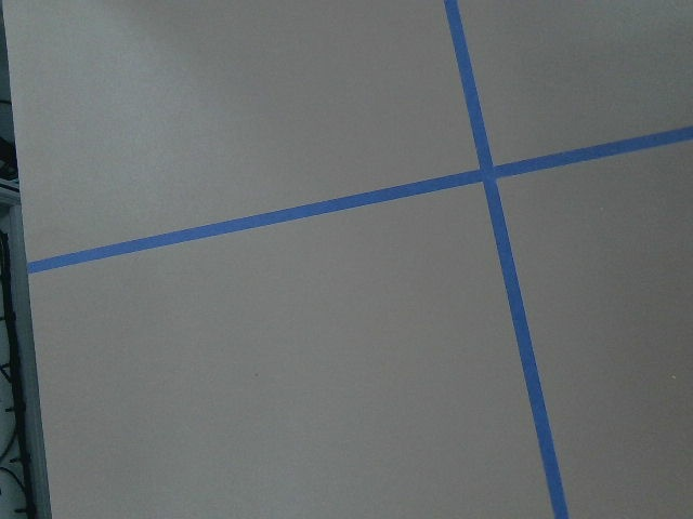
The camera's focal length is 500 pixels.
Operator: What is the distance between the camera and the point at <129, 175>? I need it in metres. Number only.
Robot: 0.438
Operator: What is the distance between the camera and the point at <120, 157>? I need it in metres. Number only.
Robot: 0.441
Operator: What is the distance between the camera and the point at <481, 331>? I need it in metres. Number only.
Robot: 0.382
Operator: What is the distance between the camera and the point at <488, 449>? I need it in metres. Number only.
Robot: 0.373
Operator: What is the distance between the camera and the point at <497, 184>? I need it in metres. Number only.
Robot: 0.391
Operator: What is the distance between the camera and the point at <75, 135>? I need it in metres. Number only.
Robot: 0.450
